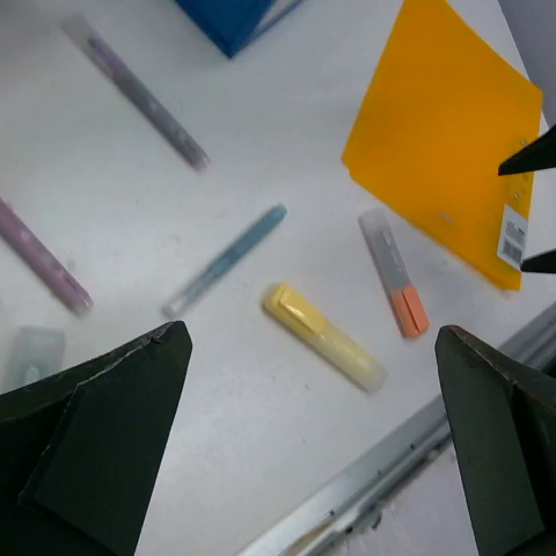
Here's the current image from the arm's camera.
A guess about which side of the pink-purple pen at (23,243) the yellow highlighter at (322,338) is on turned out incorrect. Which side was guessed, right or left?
left
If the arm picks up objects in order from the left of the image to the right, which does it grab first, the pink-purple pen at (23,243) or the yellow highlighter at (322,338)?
the pink-purple pen
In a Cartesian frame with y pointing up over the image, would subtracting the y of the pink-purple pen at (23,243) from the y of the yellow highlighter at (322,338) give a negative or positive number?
negative
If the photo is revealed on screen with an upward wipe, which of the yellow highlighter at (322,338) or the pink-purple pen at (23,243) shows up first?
the yellow highlighter
